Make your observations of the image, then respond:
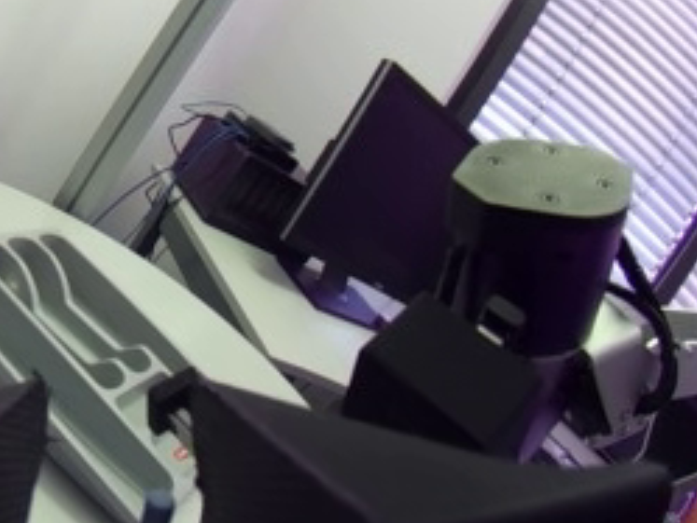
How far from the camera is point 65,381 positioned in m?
0.574

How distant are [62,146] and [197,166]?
341 mm

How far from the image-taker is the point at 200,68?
5.692 feet

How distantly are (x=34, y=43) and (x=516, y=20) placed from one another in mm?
1830

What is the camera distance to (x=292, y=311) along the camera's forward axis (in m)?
1.371

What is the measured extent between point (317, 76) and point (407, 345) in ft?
7.136

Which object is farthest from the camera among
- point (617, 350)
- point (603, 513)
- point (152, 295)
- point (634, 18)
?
point (634, 18)

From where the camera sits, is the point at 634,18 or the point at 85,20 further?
the point at 634,18

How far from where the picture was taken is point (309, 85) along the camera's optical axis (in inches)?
87.70

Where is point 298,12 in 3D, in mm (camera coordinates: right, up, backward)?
(-142, 887, -2170)

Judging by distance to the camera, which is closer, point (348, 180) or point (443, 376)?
point (443, 376)

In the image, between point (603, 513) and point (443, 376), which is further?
point (443, 376)

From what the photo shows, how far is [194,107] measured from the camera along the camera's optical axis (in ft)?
5.244

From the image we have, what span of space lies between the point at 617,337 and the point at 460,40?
2.184m

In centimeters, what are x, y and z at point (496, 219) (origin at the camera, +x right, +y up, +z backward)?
(4.3, 1.1, -17.7)

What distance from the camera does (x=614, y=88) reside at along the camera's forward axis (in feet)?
7.738

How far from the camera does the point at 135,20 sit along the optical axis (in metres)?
1.210

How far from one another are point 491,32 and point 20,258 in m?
1.996

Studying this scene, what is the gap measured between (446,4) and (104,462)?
6.772 ft

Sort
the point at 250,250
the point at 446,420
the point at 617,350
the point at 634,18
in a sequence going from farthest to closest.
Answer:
the point at 634,18
the point at 250,250
the point at 617,350
the point at 446,420

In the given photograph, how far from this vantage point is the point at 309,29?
2.182m

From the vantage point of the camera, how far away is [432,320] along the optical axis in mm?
163

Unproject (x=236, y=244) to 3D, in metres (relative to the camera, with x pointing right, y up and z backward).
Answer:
(-0.267, 0.040, -1.500)
